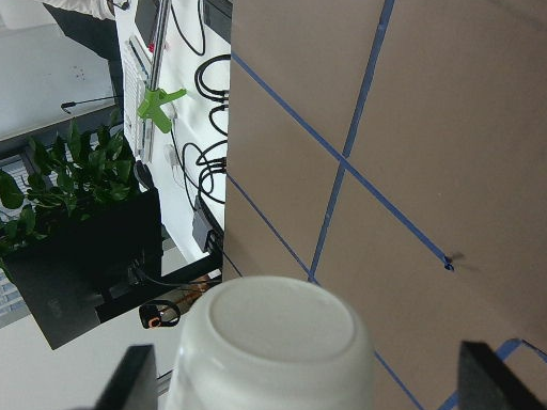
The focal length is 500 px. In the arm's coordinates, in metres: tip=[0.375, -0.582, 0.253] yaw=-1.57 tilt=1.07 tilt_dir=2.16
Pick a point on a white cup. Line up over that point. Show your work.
White cup: pixel (276, 357)
Where the gripper would land: (303, 354)
Offset right in the image ≈ 0.007 m (measured parallel to the ground, though from here the point appears left of the landing spot)
Offset up in the image ≈ 0.021 m
Image right, in the arm's axes = (cos(yaw), sin(yaw)) = (cos(-1.57), sin(-1.57)) = (0.001, -1.000)
Image up, in the arm's axes = (-sin(yaw), cos(yaw)) = (1.000, 0.001)
Move = offset right · image right + offset up · image up = 0.007 · (0.001, -1.000) + 0.021 · (1.000, 0.001) = (0.021, -0.007) m
New position = tip + move = (0.375, -0.582) + (0.021, -0.007) = (0.396, -0.589) m
Length of the move = √(0.021² + (-0.007)²) = 0.022 m
Lined up before moving (within 0.02 m)? 0.022 ≥ 0.02, so no
